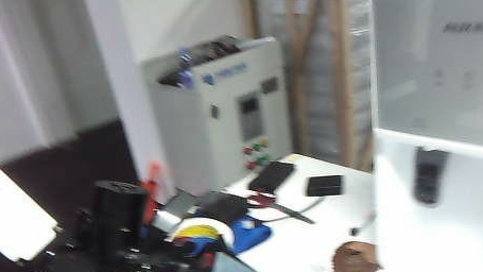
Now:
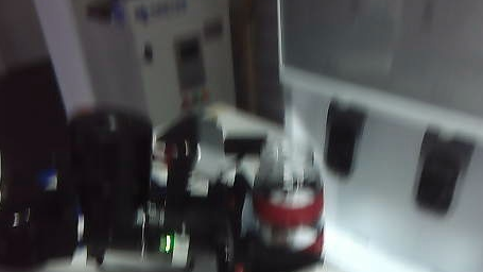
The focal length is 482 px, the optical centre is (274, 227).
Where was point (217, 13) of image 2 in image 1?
[272, 72]
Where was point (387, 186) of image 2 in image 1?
[469, 210]
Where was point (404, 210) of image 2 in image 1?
out of view
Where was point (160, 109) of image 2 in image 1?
[226, 158]
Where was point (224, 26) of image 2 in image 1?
[279, 82]
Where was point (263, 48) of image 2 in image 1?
[314, 96]
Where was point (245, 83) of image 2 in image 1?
[298, 129]
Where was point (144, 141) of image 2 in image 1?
moved
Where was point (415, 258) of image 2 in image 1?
out of view
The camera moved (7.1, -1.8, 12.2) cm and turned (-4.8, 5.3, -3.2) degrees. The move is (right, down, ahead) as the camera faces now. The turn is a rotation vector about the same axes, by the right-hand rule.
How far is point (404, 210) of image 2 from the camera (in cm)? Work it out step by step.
Match in image 1: out of view, so can't triangulate
Depth by eye ≈ 50.1 cm
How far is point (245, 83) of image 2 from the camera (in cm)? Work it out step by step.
Match in image 1: (298, 129)
Lens distortion: small
With the camera's turn undone = (298, 129) rotated by (4.8, -5.3, 3.2) degrees = (260, 86)
Shift in x = 260 − 245 = 15 px
Pixels from centre = 260 − 274 = -14 px
Depth = (focal length × move right − pixels from centre × move ahead) / shift = (482 × 7.1 − (-14) × 12.2) / 15 = (3422.2 − (-170.8)) / 15 = 3593 / 15 = 239.5 cm
